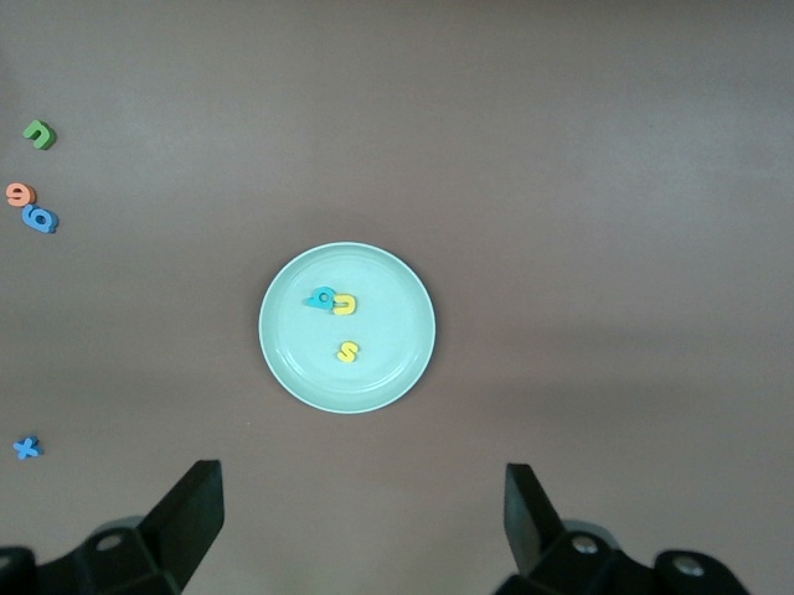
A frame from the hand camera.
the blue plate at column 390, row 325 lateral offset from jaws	Right: 0.3 cm
